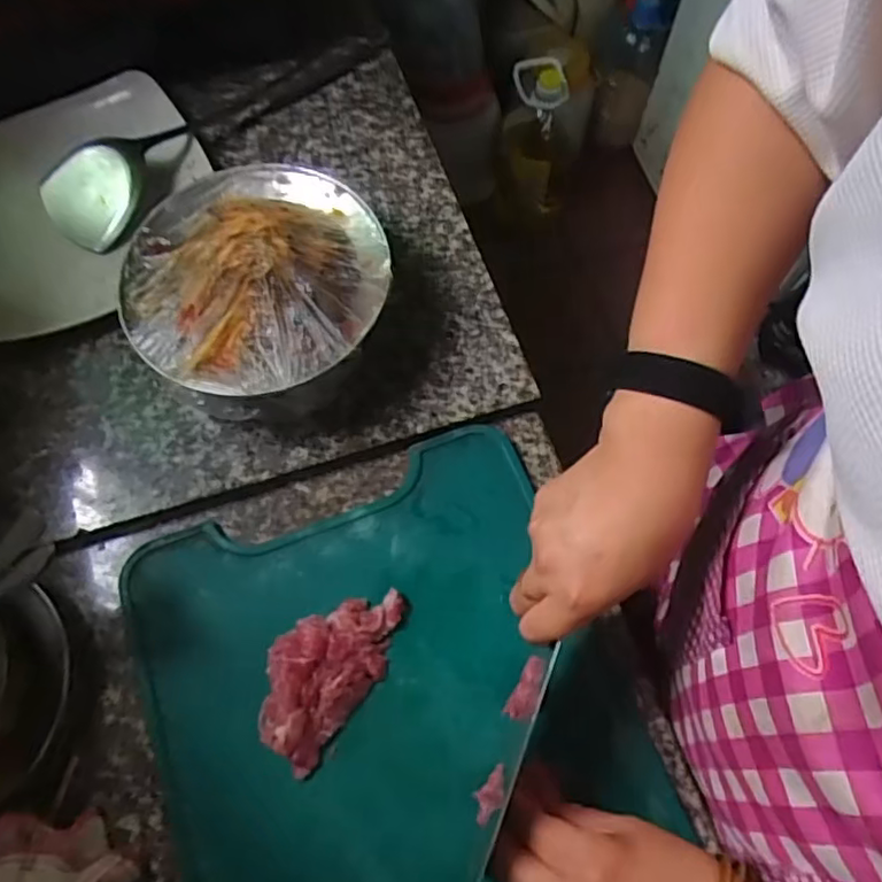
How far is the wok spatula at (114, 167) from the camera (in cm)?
62.6
